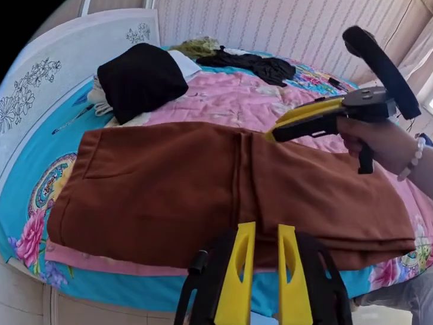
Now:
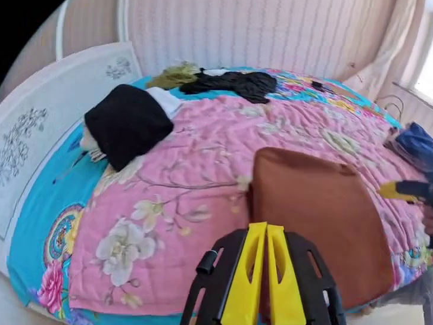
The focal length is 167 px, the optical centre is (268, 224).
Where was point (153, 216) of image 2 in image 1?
hidden
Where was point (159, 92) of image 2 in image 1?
[179, 55]
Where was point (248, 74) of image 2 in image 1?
[267, 59]
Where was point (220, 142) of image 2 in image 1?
[232, 110]
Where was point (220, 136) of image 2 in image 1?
[233, 106]
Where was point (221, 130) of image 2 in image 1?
[234, 101]
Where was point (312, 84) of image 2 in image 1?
[329, 81]
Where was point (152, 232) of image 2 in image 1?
hidden
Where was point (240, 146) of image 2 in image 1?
[252, 118]
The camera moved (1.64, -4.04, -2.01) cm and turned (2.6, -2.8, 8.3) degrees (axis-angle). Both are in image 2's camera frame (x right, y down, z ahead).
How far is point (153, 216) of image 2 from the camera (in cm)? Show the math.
In image 1: hidden, so can't triangulate
Depth by eye ≈ 26.6 cm
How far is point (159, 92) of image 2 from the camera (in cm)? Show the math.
In image 1: (179, 55)
Lens distortion: too large to triangulate
Depth by eye ≈ 36.9 cm
